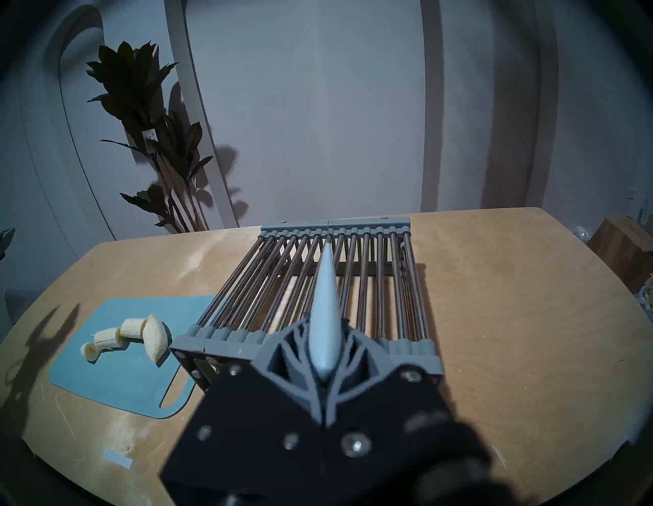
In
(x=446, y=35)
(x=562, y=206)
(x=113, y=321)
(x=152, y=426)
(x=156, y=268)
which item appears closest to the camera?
(x=152, y=426)

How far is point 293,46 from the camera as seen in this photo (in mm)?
1232

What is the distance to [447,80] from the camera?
4.128 feet

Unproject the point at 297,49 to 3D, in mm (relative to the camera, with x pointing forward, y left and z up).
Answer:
(1238, 141, 1132)

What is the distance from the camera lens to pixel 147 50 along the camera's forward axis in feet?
3.030

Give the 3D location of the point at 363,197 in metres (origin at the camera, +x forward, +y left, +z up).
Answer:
(1.504, -0.248, 0.342)

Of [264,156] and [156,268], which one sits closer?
[156,268]

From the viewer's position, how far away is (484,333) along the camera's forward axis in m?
0.265

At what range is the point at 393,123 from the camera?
4.142 feet

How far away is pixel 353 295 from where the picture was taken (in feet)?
1.155

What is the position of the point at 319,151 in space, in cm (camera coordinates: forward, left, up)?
(153.5, 2.4, 64.0)

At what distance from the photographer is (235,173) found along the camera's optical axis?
167.3 cm

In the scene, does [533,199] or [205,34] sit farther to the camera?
[533,199]

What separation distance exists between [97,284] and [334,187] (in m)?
1.403

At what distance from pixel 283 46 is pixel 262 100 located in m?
0.327

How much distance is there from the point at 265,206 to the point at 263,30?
1.085 meters

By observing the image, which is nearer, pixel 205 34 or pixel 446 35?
pixel 446 35

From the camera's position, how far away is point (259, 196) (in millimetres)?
1747

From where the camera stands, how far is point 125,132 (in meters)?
1.381

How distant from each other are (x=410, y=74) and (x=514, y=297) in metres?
1.272

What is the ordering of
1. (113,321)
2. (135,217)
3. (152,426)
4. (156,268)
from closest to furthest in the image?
(152,426) → (113,321) → (156,268) → (135,217)

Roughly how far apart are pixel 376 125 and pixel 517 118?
92.4 cm

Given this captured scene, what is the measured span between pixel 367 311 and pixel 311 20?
157.4cm
